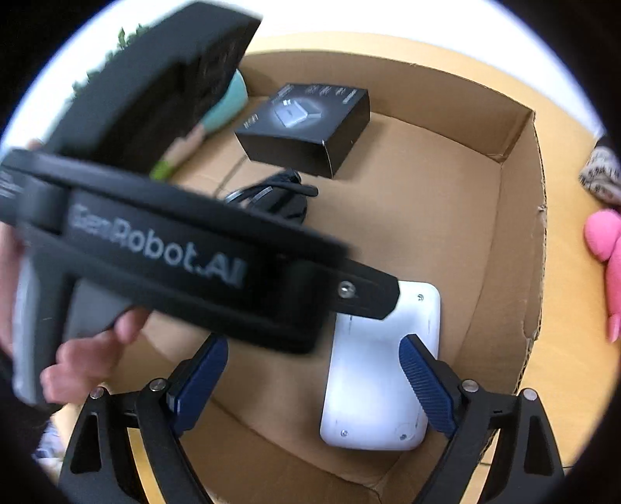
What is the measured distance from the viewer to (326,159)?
221 mm

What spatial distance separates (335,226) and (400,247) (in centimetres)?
6.5

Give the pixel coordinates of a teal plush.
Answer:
(229,101)

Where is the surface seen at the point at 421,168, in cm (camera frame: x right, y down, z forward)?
(12.3, -11.3, 23.5)

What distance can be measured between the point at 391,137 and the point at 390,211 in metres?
0.113

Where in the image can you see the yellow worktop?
[575,271]

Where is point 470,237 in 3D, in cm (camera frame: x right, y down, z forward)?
(15.8, -3.1, 20.0)

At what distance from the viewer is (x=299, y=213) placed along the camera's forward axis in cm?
22.0

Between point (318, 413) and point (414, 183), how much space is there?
0.799 ft

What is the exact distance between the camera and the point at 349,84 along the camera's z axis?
0.245 metres

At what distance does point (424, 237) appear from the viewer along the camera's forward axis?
0.686ft

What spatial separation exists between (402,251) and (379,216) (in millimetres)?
42

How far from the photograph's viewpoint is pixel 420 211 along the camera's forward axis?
0.715 ft

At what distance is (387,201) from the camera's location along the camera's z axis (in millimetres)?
227

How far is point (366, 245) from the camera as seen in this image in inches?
8.49

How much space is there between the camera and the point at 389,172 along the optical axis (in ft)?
0.783
